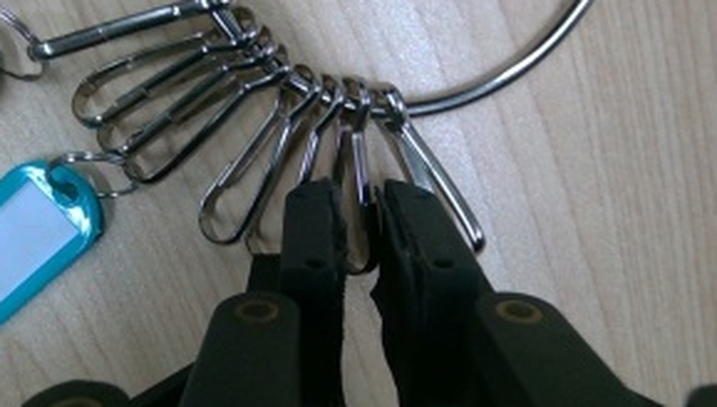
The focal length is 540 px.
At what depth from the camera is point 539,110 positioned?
113mm

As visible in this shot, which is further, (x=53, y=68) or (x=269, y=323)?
(x=53, y=68)

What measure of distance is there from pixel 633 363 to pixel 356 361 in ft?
0.211

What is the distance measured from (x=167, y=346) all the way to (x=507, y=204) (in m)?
0.080

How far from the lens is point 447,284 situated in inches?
2.94

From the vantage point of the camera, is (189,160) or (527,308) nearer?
(527,308)

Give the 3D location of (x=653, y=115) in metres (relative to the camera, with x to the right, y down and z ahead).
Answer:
(0.060, -0.018, 0.115)

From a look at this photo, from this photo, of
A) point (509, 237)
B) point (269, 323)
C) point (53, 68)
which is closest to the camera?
point (269, 323)

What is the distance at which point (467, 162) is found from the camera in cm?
11.5

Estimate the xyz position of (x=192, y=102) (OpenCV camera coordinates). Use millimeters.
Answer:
(-33, -20, 103)

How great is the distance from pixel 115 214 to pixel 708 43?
125 millimetres

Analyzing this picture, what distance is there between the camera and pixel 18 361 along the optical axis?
0.113 metres

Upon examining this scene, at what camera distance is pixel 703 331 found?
0.427 feet

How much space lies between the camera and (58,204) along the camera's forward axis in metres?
0.104

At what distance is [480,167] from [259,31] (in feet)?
0.173

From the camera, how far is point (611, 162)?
11.7 centimetres

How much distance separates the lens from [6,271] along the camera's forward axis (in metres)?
0.106

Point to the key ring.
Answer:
(544, 40)
